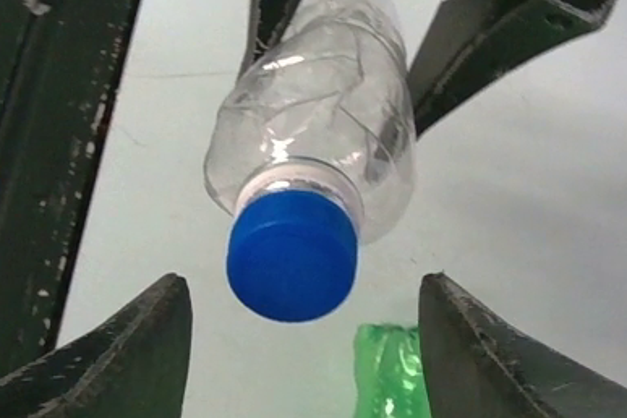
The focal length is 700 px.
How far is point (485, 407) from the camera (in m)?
0.093
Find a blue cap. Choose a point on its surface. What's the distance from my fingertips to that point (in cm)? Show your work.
Where the fingertips would meet: at (302, 289), depth ≈ 14.9 cm
Blue cap: at (290, 255), depth ≈ 15.1 cm
Forward = object depth − fingertip depth = 15.1 − 14.9 = 0.2 cm
Right of the fingertips ≈ -0.2 cm
Down from the fingertips ≈ -0.7 cm
Distance = √(forward² + right² + down²) = √(0.2² + (-0.2)² + (-0.7)²) = 0.8 cm
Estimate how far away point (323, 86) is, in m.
0.192
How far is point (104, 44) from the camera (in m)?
0.465
